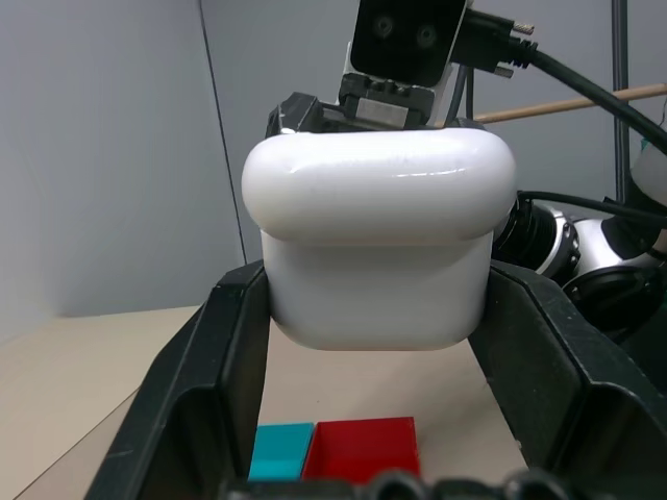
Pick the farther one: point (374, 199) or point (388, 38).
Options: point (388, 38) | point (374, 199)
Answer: point (388, 38)
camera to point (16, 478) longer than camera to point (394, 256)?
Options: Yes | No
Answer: Yes
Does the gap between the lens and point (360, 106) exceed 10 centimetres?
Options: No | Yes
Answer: Yes
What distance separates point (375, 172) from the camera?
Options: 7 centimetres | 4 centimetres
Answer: 7 centimetres
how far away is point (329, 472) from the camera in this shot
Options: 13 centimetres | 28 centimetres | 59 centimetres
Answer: 28 centimetres
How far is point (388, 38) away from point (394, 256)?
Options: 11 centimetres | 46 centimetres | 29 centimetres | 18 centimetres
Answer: 11 centimetres
